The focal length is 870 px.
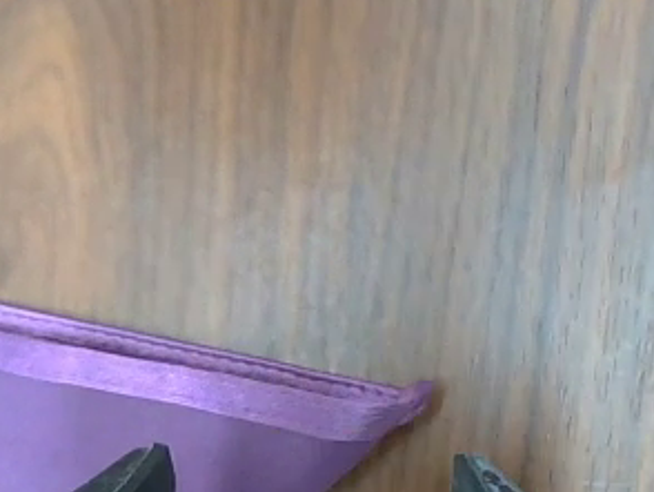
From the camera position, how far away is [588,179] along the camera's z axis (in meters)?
0.174

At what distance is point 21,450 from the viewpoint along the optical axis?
18.7 centimetres

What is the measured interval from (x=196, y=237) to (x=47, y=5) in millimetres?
63

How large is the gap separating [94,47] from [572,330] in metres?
0.120

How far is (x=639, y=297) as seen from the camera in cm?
16.9

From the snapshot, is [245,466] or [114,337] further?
[114,337]

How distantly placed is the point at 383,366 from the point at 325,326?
0.015 meters

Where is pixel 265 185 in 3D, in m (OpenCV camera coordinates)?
(-0.013, -0.012, 0.186)

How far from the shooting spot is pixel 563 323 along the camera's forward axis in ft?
0.563

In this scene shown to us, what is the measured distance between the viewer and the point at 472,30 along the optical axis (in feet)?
0.597

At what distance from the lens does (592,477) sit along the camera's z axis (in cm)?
16.7

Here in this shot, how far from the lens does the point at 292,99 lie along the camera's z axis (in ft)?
0.616

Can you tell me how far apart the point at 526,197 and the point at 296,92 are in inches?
2.08

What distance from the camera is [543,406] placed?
0.558ft

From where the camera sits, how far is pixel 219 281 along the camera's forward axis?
7.32 inches

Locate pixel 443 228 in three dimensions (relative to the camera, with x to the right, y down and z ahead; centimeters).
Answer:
(2.4, -0.3, 17.8)

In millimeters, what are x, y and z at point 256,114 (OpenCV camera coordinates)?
(-15, -28, 189)

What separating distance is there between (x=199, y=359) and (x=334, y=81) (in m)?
0.065

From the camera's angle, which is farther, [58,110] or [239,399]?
[58,110]

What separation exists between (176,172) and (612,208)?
0.300 feet
